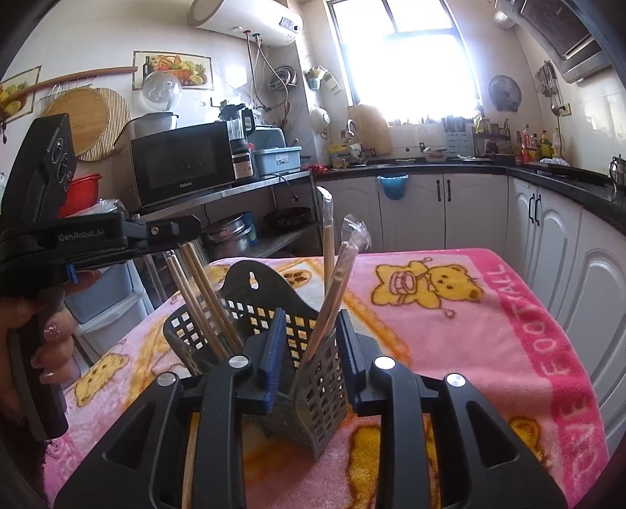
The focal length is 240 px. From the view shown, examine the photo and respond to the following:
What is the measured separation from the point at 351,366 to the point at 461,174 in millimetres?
1417

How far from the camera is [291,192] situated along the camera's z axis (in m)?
1.737

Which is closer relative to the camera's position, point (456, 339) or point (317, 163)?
point (456, 339)

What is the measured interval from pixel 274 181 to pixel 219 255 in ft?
1.626

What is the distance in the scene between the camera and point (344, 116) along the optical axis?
5.890ft

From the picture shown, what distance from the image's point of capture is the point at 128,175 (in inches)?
26.35

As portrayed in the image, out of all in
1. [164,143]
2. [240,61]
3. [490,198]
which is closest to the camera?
[164,143]

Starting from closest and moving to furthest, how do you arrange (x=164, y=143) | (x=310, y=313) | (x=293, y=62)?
(x=310, y=313) < (x=164, y=143) < (x=293, y=62)

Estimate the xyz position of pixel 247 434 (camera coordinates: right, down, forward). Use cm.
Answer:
(-6.7, 18.7, 19.7)

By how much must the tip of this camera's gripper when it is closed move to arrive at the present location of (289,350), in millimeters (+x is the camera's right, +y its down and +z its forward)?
(-21, 53, 91)

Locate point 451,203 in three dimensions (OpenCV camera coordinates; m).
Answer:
(0.814, -0.314, 1.196)

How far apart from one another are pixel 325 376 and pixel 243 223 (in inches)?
42.22

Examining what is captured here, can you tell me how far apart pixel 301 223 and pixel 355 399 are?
4.923 ft

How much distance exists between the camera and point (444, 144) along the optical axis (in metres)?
1.493

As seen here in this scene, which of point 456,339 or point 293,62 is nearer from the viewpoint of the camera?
point 456,339

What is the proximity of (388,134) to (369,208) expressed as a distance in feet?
2.562

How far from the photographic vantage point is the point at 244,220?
1167 millimetres

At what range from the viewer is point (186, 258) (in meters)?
0.165

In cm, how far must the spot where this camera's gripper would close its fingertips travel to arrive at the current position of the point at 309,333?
7.6

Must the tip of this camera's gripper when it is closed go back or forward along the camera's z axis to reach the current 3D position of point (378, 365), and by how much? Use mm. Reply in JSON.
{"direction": "back", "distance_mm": 58}

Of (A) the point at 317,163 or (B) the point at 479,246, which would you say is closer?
(B) the point at 479,246

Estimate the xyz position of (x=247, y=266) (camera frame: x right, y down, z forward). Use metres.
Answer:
(-0.057, 0.008, 0.213)

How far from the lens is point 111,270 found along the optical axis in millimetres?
599

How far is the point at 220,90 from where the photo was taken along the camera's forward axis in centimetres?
125.0

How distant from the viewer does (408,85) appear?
150.1 cm

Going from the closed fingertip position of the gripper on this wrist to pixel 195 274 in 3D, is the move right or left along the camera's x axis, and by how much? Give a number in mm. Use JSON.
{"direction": "left", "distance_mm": 90}

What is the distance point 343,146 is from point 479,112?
1185 millimetres
